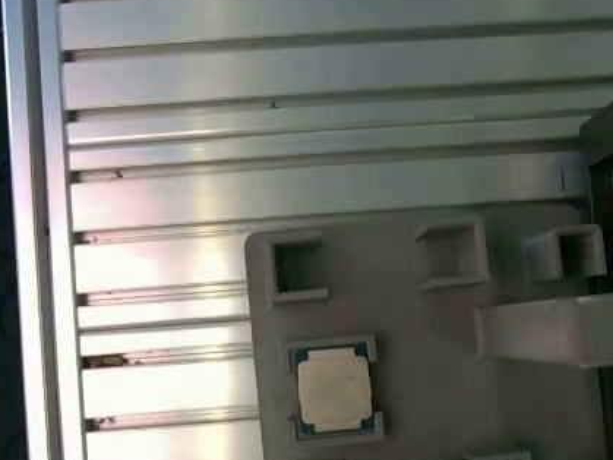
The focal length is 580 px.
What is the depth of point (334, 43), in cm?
37.9
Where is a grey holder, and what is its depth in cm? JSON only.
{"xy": [565, 251], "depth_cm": 34.8}
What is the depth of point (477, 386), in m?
0.365
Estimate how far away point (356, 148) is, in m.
0.376
